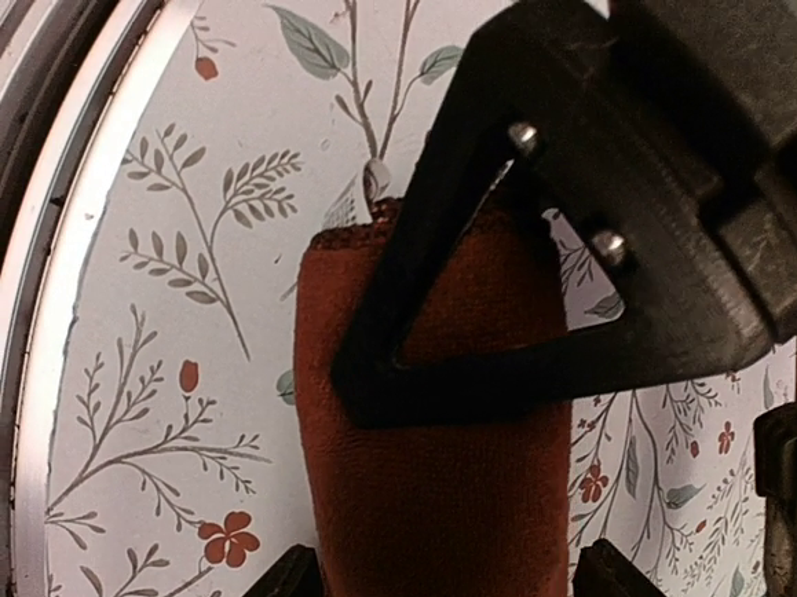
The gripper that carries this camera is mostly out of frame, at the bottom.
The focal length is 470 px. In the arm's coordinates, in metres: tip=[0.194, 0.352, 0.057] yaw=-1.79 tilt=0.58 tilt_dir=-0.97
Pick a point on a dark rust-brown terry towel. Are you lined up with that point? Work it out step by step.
Dark rust-brown terry towel: pixel (445, 557)
Spot straight below the gripper: (448, 566)
Offset right in the picture ≈ -0.002 m
Offset up in the picture ≈ 0.006 m
Picture right, in the arm's axes = (cos(yaw), sin(yaw)) = (cos(-1.79), sin(-1.79)) = (-0.217, -0.976)
Picture up, in the arm's axes = (-sin(yaw), cos(yaw)) = (0.976, -0.217)
Move = offset right · picture right + offset up · picture up = -0.002 · (-0.217, -0.976) + 0.006 · (0.976, -0.217) = (0.006, 0.001) m
Goal = tip + move = (0.194, 0.352) + (0.006, 0.001) = (0.200, 0.353) m
Length of the move = √(0.006² + 0.001²) = 0.006 m
Lined up (within 0.02 m)? 0.006 < 0.02, so yes
